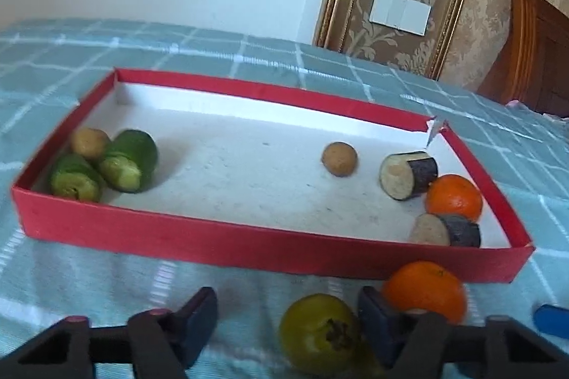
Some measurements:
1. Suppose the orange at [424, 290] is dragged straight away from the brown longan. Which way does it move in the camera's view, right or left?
right
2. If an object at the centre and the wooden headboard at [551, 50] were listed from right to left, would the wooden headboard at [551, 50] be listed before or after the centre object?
before
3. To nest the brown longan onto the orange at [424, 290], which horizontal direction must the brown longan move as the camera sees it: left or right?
right
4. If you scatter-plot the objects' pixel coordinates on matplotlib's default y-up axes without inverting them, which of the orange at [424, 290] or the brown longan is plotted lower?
the brown longan
